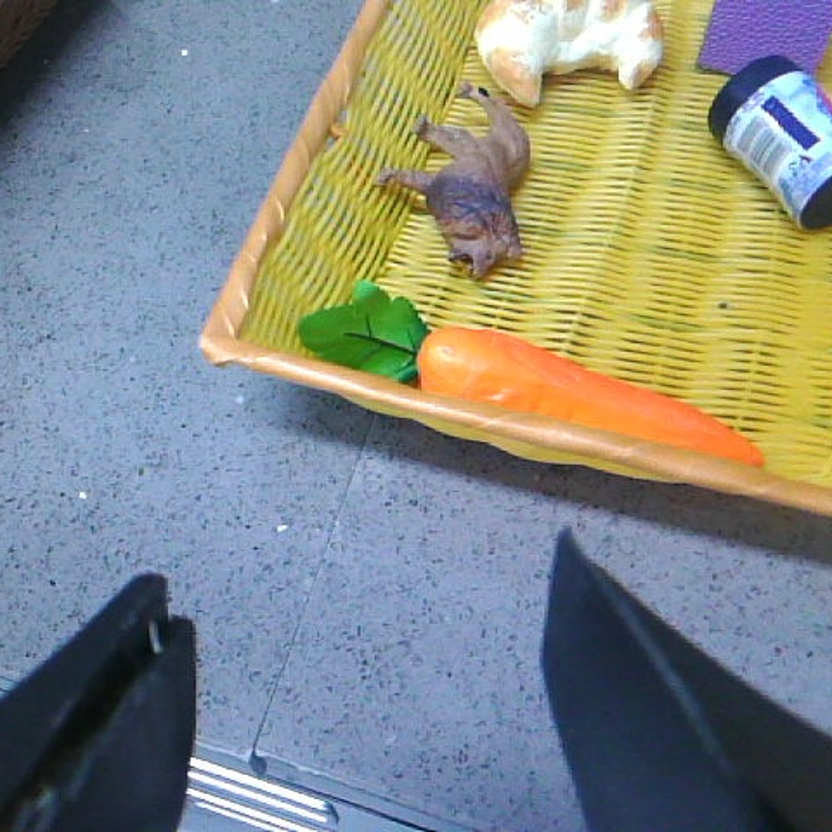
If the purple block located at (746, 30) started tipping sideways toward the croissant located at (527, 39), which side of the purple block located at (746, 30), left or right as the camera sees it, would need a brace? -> left
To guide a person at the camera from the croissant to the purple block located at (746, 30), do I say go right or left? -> right
